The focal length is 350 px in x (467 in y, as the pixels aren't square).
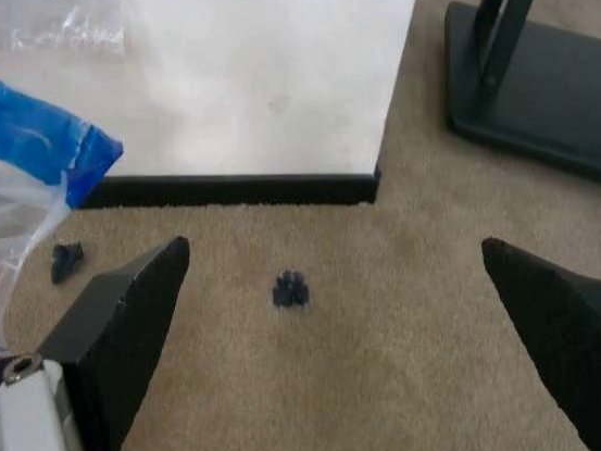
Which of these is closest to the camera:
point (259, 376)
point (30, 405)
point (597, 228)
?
point (30, 405)

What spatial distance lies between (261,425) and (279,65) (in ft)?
1.19

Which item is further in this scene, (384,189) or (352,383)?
(384,189)

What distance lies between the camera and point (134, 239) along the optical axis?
1.871 ft

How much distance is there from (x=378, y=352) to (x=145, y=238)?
392 mm

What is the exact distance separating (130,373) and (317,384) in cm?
42.2

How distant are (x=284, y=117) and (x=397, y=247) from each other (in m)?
0.25

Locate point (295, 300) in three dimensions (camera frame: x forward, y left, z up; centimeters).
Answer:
(54.0, 0.8, -8.6)

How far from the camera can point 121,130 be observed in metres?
0.52

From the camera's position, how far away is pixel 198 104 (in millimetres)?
516

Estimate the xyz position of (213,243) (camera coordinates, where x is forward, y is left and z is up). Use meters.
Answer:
(0.581, 0.143, -0.023)

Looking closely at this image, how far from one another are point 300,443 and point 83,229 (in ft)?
1.41

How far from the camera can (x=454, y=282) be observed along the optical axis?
22.81 inches

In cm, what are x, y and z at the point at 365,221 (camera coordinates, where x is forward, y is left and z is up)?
(63.5, -11.7, 0.5)

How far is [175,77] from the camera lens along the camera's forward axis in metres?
0.49

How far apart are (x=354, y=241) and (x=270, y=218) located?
0.490ft

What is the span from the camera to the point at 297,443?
0.44 meters

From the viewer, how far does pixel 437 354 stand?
509 millimetres

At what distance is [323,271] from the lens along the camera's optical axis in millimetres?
575

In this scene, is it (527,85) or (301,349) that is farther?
(527,85)

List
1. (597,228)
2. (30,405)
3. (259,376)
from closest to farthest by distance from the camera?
(30,405) < (259,376) < (597,228)

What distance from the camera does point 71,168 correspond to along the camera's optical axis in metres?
0.27
